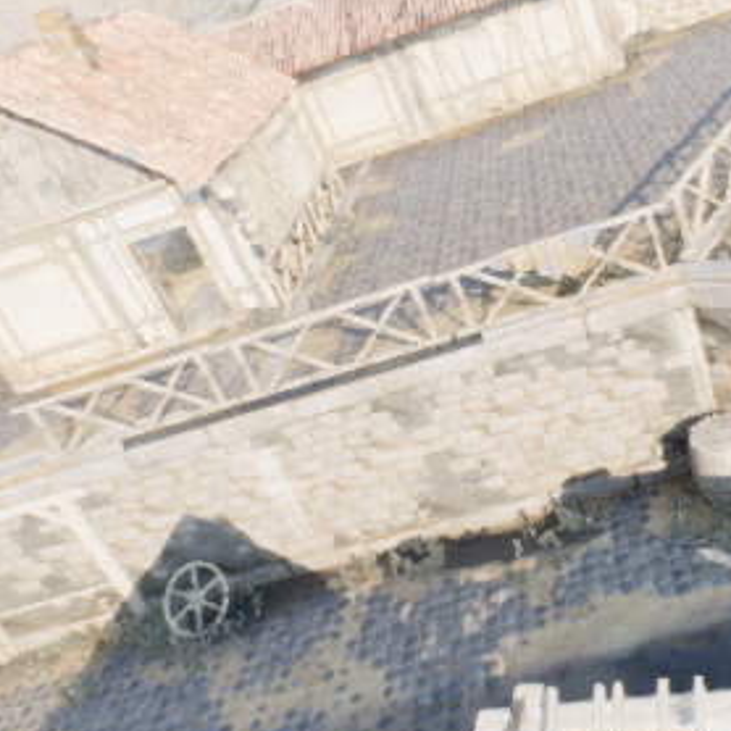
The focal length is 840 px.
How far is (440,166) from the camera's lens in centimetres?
2079

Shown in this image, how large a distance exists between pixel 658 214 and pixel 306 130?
13.2 m

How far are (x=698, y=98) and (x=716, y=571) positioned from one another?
11.3 metres

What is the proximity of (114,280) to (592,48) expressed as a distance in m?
13.7

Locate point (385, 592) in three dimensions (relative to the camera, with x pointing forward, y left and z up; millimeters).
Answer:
(13847, -436, -3527)

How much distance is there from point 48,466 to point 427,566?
6.23m

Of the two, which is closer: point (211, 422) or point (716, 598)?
point (716, 598)

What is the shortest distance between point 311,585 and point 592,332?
650cm

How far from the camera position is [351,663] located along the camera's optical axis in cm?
1293

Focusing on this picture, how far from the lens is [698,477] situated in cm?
1195

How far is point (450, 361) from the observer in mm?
12438

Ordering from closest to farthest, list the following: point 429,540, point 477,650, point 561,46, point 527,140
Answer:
1. point 477,650
2. point 429,540
3. point 527,140
4. point 561,46

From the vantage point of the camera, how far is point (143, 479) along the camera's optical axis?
47.7ft

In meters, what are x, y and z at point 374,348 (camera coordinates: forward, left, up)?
(13.62, -0.24, 0.33)

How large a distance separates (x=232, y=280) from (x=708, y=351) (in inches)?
351

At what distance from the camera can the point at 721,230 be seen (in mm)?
11997

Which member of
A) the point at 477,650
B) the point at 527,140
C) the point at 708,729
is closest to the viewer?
the point at 708,729

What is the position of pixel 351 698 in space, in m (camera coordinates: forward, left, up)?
(12.40, 0.07, -4.56)

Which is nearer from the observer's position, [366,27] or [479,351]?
[479,351]

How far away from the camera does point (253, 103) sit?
1855cm

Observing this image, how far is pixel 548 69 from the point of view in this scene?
22.0m

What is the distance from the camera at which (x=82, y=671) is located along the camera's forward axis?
15598 mm
